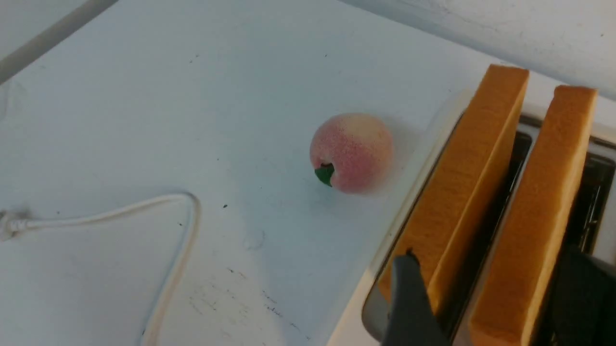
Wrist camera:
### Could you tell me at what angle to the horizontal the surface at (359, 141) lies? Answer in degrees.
28

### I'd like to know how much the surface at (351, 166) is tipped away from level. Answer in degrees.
54

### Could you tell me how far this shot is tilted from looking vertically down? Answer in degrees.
37

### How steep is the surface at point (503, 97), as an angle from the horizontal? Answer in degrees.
3

